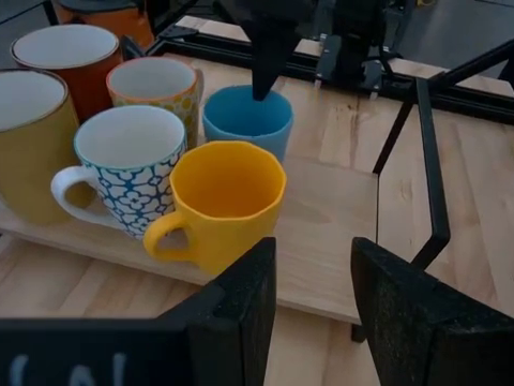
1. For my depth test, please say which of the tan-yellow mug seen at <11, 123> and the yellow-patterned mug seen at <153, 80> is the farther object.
The farther one is the yellow-patterned mug.
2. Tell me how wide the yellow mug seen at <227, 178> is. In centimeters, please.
About 8.3 cm across.
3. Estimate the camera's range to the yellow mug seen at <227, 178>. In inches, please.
Estimated at 12.0 in.
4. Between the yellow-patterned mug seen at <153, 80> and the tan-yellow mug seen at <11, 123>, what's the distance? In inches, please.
Roughly 4.9 in in a straight line.
